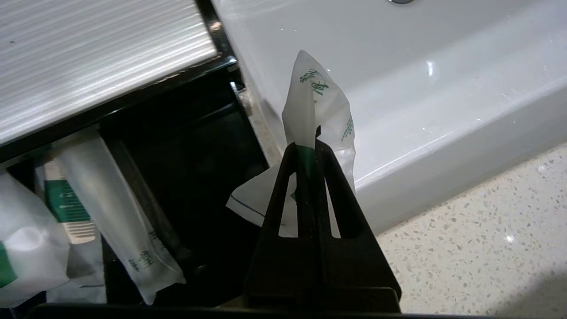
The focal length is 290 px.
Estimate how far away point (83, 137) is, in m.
0.173
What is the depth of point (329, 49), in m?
0.350
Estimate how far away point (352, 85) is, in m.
0.351
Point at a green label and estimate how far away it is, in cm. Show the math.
Location: (65, 207)
Opposite edges: (48, 180), (75, 221)
Size in pixels = √((75 − 48)² + (221 − 180)²) = 49 px
Actual size ≈ 3.2 cm
Depth = focal length × actual size ÷ size in pixels = 290 × 3.2 ÷ 49 = 18.9 cm
